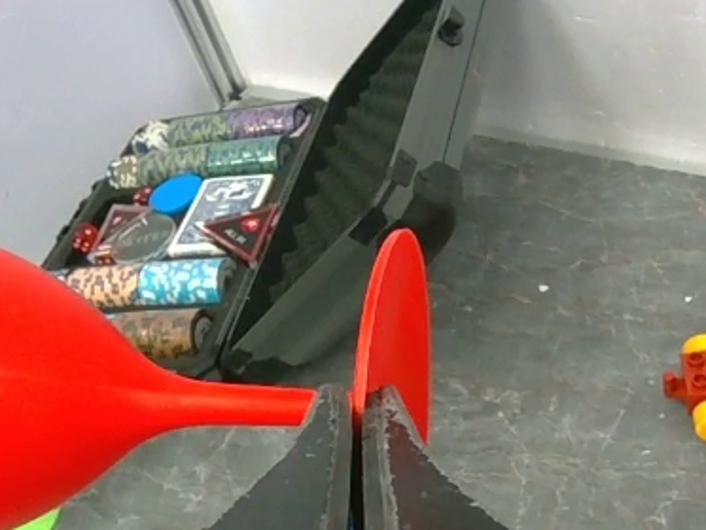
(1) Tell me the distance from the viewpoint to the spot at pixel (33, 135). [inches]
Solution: 33.1 inches.
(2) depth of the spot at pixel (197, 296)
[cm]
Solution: 60.0 centimetres.
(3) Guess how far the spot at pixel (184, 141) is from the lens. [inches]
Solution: 30.5 inches.
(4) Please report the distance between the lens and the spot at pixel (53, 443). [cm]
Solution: 16.5 centimetres.
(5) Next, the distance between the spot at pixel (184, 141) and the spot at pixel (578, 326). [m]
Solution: 0.415 metres.
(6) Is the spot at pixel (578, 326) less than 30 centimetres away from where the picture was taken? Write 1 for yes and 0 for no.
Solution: 0
